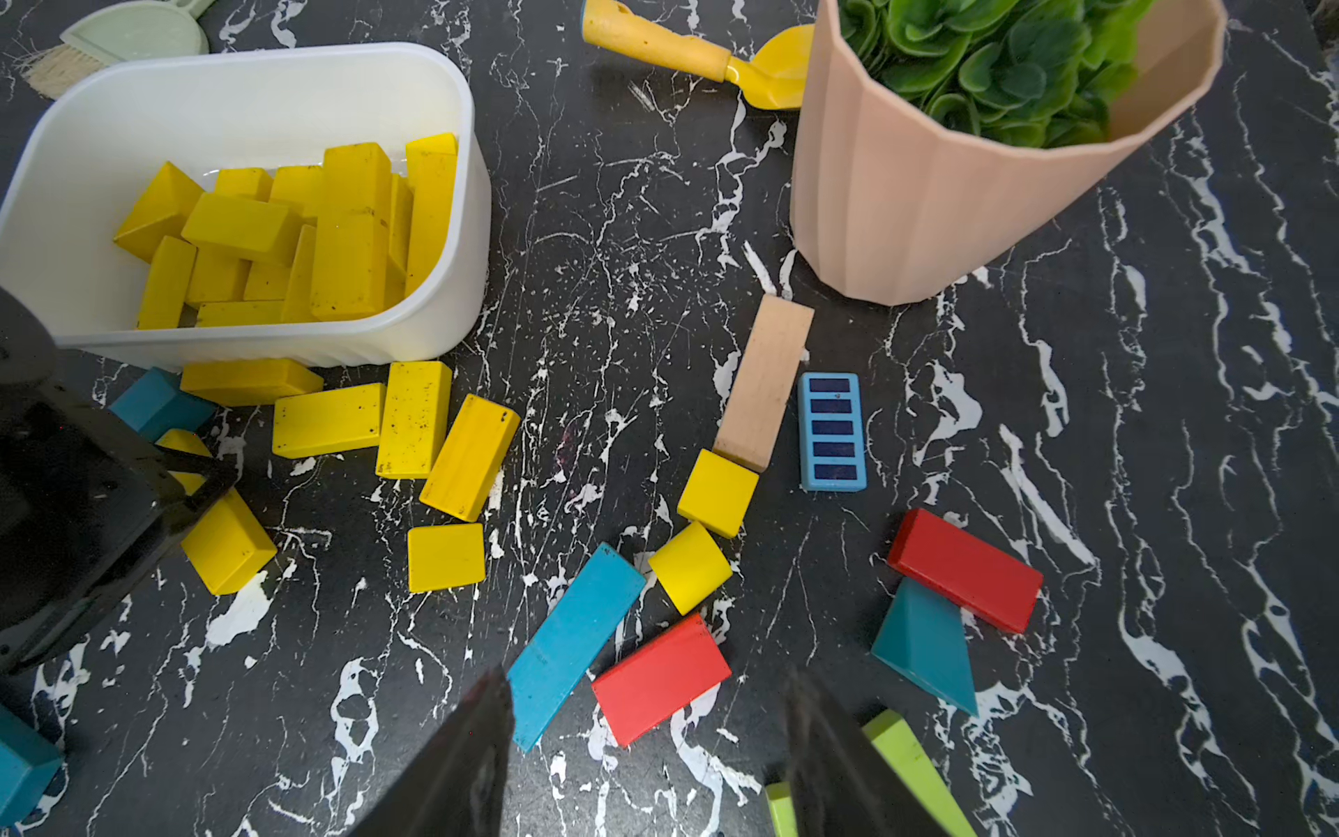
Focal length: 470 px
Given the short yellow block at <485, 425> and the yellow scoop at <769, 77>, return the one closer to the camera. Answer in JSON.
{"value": "short yellow block"}
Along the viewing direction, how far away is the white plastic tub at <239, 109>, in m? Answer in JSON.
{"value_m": 0.286}
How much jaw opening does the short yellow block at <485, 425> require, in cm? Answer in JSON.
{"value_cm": 3.3}
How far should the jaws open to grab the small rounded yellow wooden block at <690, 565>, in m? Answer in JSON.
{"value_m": 0.030}
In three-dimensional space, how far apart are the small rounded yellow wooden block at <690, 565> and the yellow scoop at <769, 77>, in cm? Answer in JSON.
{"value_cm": 29.6}
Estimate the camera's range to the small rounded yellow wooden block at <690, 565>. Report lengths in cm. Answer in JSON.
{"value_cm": 21.7}
